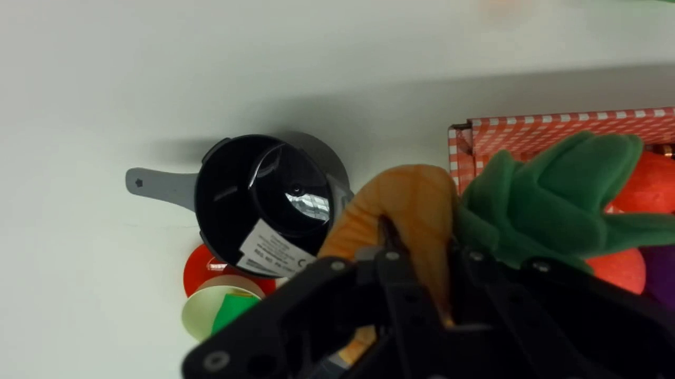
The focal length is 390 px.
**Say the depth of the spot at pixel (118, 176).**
Looks like 40.2 cm.

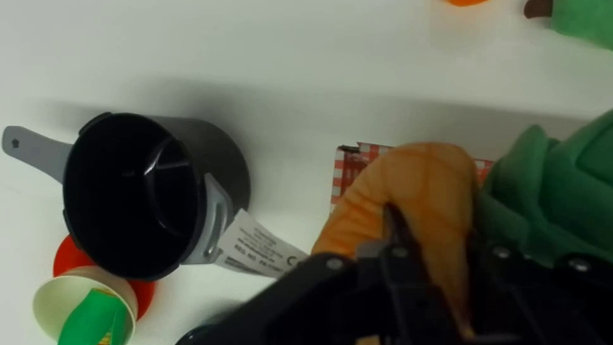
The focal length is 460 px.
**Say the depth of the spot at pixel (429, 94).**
Looks like 35.0 cm.

